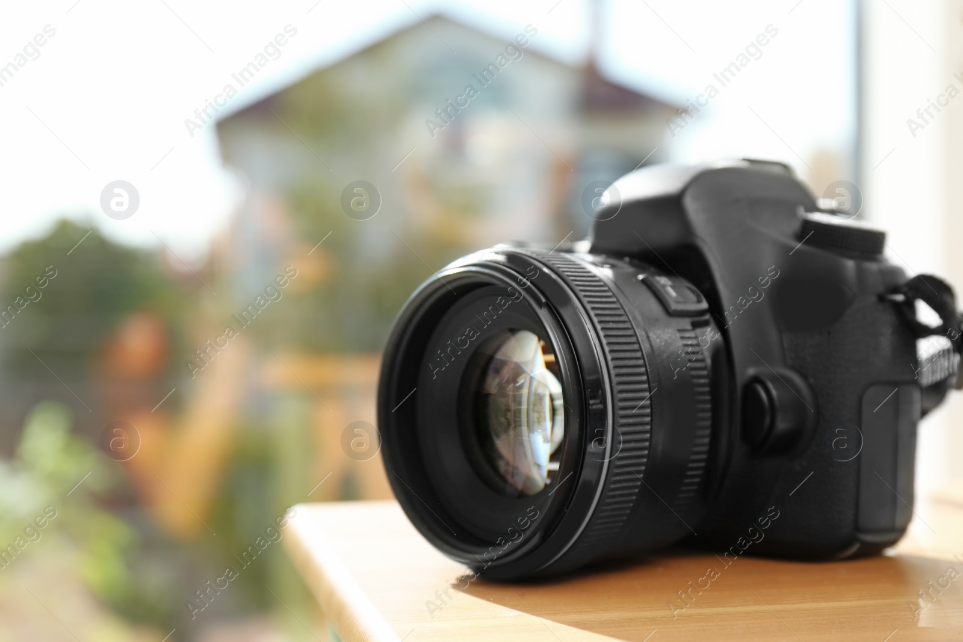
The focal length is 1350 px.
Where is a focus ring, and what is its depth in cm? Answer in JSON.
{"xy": [621, 401], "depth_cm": 33.8}
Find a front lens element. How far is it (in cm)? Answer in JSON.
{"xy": [522, 413], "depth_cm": 36.2}
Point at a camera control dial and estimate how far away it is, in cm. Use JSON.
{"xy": [841, 235], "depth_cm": 37.4}
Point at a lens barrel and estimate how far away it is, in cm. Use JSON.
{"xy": [552, 410], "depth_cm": 35.3}
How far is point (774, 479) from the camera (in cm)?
37.7
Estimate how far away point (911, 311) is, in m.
0.377
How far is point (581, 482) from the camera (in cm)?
33.4
